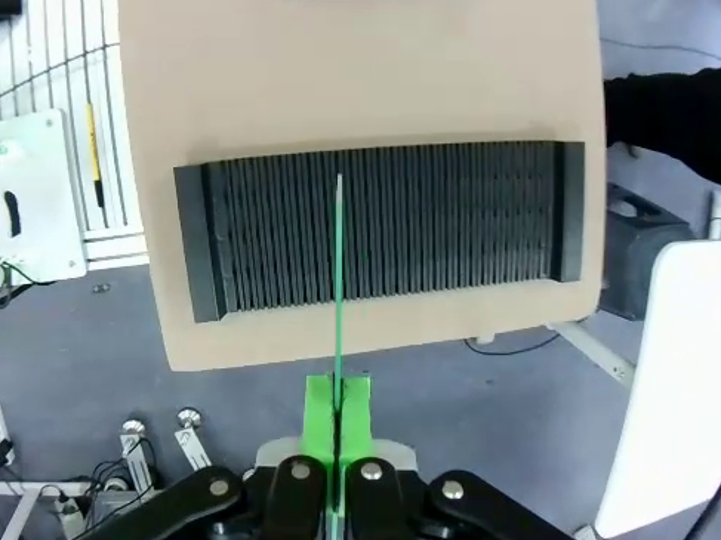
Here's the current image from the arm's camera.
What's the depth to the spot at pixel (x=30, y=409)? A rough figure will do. ~153 cm
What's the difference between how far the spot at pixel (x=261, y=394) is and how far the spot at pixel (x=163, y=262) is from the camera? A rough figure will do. ~105 cm
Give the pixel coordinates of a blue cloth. blue cloth not found
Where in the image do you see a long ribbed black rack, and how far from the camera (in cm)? (x=446, y=227), 63 cm
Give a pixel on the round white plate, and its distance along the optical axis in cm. not found
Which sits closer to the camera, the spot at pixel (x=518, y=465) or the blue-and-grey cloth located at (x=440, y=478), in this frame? no blue-and-grey cloth in view
